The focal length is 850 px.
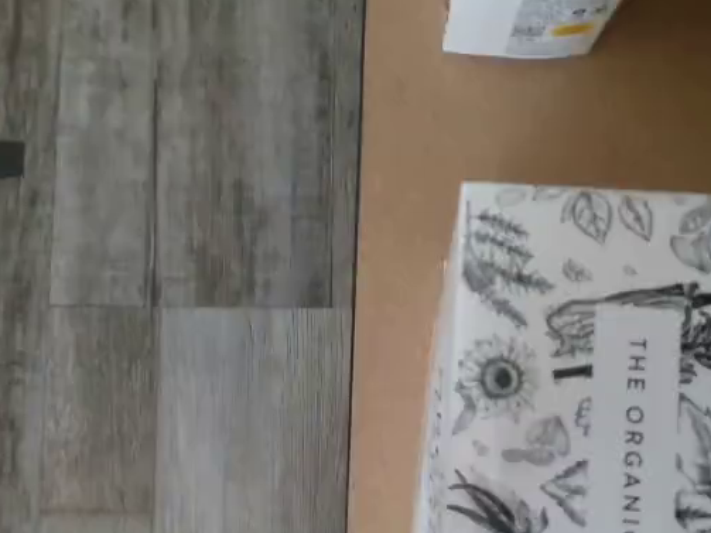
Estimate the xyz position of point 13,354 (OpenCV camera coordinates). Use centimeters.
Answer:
(-16.2, 4.2, 41.8)

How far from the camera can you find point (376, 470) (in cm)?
33.0

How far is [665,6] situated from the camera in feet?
1.095

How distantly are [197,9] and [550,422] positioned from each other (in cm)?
33.9

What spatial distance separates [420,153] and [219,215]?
0.402ft

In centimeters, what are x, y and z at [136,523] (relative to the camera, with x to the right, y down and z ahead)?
(-10.2, 12.0, 40.7)

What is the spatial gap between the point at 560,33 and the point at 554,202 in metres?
0.174

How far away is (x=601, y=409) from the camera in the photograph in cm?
14.4

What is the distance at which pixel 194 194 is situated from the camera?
418mm

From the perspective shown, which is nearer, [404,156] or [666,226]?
[666,226]

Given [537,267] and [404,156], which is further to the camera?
[404,156]

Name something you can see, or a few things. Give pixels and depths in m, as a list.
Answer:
- grey plank floor (150, 260): 0.417 m
- carton (618, 388): 0.144 m
- light-brown shelf board (403, 119): 0.340 m

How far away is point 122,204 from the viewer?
0.420m

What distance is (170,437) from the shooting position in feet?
1.344

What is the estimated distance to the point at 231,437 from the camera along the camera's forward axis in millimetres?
408

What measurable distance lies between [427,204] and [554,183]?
51mm

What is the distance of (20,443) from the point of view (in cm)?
41.4

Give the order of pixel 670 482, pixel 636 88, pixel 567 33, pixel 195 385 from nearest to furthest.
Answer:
pixel 670 482, pixel 567 33, pixel 636 88, pixel 195 385
